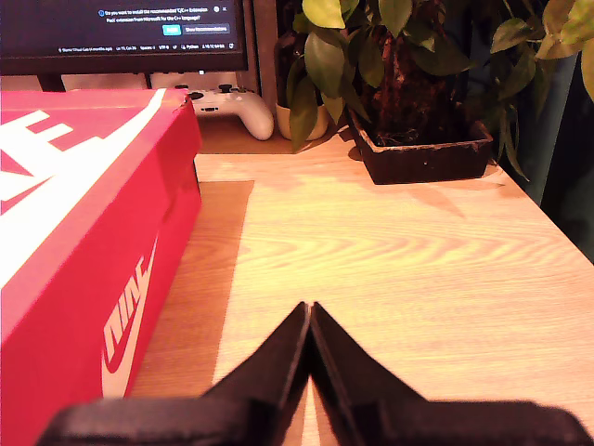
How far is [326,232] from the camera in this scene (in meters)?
0.369

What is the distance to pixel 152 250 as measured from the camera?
0.271 meters

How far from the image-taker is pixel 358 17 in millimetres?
382

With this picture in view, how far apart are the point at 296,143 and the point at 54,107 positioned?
0.252 meters

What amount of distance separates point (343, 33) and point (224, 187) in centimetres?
19.0

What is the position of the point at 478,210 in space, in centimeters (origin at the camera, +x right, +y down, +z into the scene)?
(16.1, -1.2, 38.7)

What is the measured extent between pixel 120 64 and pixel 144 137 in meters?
0.176

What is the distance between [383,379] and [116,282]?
0.169m

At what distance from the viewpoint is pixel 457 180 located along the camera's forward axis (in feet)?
1.426

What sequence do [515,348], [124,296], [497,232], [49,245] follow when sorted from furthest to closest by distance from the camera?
[497,232]
[515,348]
[124,296]
[49,245]

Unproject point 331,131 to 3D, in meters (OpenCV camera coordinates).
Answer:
(0.038, -0.121, 0.555)

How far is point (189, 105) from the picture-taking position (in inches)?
13.64

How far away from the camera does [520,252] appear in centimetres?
33.5

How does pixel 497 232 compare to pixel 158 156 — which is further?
pixel 497 232

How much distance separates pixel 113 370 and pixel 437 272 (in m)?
0.227

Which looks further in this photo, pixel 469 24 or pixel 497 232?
pixel 469 24

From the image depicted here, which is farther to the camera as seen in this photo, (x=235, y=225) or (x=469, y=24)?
(x=469, y=24)

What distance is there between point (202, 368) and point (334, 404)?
190 millimetres

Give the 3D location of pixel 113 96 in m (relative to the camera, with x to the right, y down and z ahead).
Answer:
(-0.152, -0.102, 0.342)

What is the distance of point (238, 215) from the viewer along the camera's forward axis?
1.306ft

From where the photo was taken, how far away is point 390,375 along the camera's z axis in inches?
3.45

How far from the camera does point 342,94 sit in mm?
438

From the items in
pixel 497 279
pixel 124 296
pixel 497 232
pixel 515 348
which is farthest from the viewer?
pixel 497 232
